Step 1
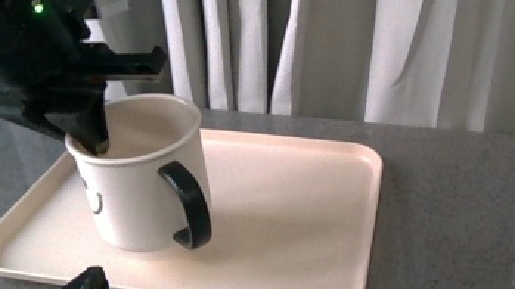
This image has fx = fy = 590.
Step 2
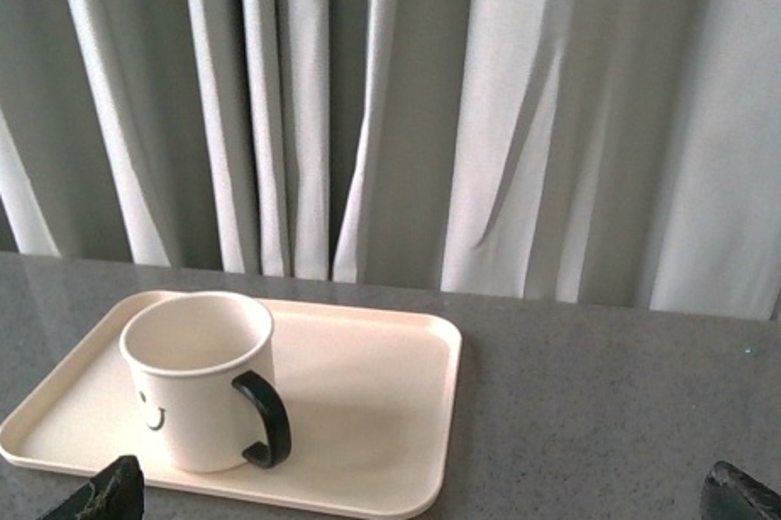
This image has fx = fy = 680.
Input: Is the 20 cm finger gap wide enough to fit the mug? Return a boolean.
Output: True
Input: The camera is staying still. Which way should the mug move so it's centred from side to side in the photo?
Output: Right.
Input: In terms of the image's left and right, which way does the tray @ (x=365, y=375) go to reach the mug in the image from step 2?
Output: Left.
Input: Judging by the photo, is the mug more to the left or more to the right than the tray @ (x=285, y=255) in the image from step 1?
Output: Left.
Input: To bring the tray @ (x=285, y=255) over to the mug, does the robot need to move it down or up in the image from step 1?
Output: Up.
